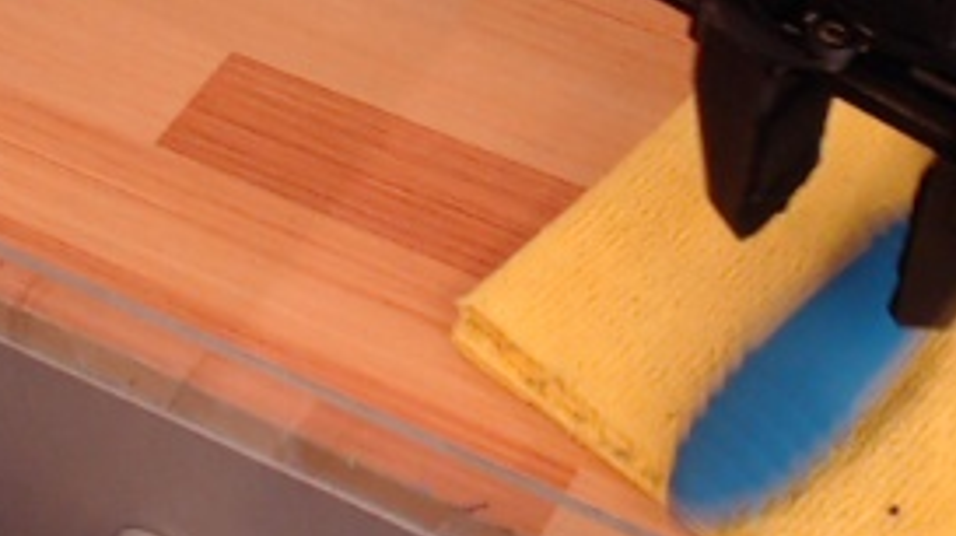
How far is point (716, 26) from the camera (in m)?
0.359
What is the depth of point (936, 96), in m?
0.351
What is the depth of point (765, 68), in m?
0.357
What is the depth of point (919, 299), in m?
0.367
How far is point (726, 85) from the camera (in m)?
0.366
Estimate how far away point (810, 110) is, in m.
0.387
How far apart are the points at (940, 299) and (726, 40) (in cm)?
5.8
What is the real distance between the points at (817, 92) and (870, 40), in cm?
4.9
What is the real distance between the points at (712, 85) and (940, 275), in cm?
5.0
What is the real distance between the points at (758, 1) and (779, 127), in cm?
2.9
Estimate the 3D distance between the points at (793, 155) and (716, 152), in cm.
1.9
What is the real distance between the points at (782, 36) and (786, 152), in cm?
3.5
